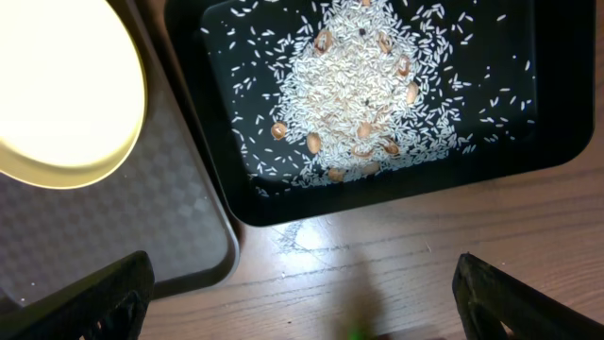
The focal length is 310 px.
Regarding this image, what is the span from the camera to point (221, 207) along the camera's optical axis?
0.944ft

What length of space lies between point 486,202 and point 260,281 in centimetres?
23.1

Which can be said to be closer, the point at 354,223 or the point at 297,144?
the point at 297,144

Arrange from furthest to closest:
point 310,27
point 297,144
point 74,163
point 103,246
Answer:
point 103,246 > point 74,163 > point 297,144 > point 310,27

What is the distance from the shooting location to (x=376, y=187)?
0.860ft

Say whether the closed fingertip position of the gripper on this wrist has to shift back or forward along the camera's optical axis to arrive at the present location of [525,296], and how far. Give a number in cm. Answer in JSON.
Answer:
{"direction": "back", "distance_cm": 2.6}

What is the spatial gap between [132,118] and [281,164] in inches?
5.44

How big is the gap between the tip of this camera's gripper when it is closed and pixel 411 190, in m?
0.181

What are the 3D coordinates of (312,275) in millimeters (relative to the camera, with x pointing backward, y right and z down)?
(-311, 14, 109)

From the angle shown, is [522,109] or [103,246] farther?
[103,246]

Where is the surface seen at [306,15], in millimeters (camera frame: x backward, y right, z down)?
(-234, 6, -117)

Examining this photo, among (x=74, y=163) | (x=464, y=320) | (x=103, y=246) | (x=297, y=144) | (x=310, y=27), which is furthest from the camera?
(x=103, y=246)

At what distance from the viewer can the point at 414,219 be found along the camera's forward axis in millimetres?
285

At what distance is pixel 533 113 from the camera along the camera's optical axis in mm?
246

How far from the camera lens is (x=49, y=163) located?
11.36 inches

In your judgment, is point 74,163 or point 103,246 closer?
point 74,163

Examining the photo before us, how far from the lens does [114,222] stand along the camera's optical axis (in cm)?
30.4

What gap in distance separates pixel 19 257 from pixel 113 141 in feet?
0.599

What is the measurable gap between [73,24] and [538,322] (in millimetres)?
333

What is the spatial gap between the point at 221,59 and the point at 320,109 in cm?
9.1

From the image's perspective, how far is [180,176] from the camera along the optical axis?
0.931ft

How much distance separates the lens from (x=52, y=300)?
2.57 inches

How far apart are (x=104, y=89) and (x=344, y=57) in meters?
0.207

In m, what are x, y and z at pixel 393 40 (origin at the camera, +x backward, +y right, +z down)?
(-0.234, 0.072, -0.099)

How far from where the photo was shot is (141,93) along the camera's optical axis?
25.3 centimetres

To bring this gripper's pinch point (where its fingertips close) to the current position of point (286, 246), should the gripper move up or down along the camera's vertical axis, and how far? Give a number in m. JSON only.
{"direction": "down", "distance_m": 0.042}

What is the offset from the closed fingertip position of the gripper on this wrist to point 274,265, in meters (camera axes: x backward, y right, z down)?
(-0.216, -0.025, 0.064)
